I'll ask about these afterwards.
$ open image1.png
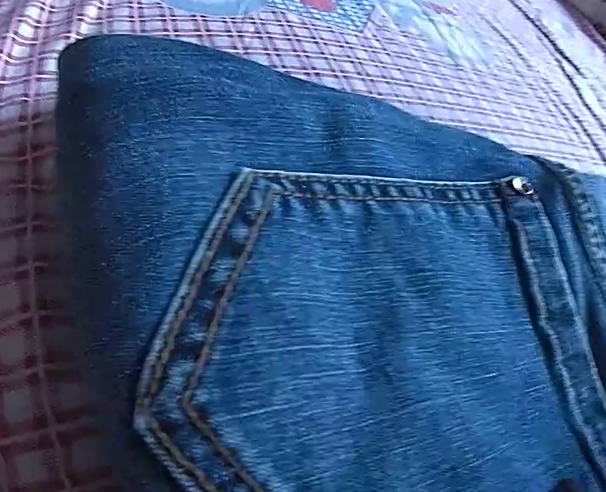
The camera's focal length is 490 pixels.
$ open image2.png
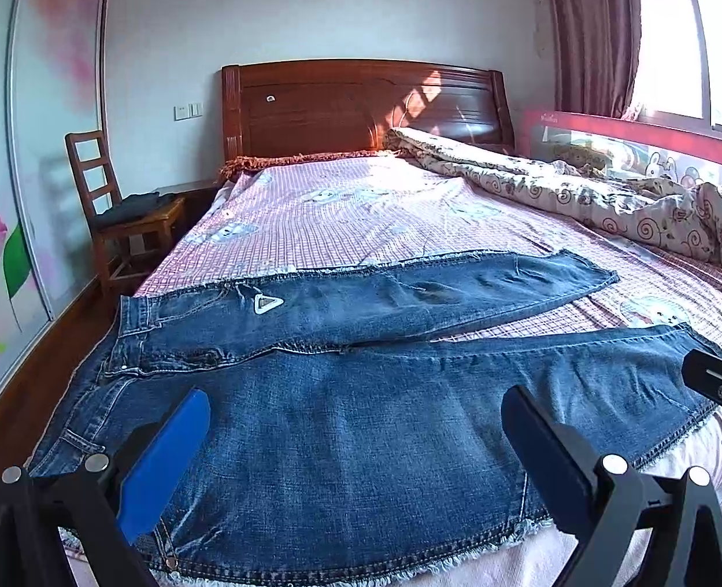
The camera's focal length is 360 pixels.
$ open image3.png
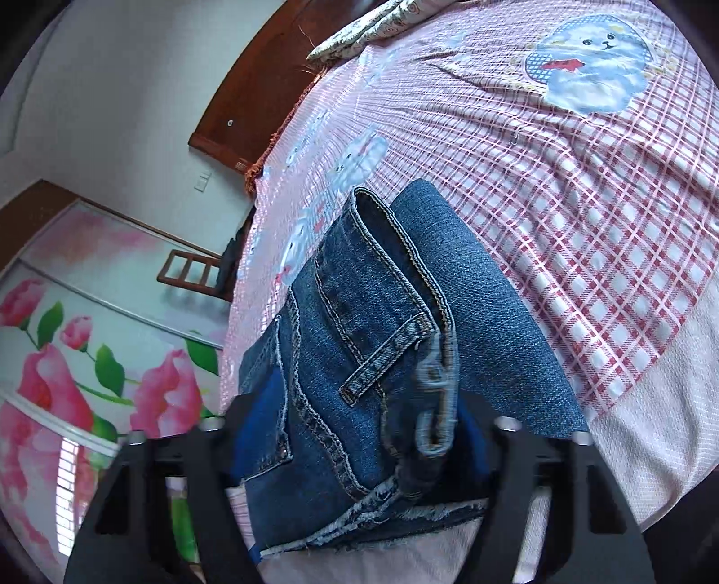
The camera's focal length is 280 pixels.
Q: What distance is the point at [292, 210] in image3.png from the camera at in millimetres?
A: The estimated depth of the point at [292, 210] in image3.png from the camera is 544 millimeters.
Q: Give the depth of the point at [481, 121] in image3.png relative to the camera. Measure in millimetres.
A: The estimated depth of the point at [481, 121] in image3.png from the camera is 172 millimeters.
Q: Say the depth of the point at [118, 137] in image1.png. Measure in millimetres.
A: The picture puts the point at [118, 137] in image1.png at a depth of 105 millimeters.
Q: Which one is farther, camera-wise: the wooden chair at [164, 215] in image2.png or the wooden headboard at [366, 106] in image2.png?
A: Checking the wooden chair at [164, 215] in image2.png against the wooden headboard at [366, 106] in image2.png, the farther from the camera turns out to be the wooden headboard.
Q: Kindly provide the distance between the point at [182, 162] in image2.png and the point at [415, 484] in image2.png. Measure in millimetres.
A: A string stretched from the point at [182, 162] in image2.png to the point at [415, 484] in image2.png would measure 2071 millimeters.
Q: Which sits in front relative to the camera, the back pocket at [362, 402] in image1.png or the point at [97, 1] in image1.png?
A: Weighing the back pocket at [362, 402] in image1.png against the point at [97, 1] in image1.png for camera distance, the nearer is the back pocket at [362, 402] in image1.png.
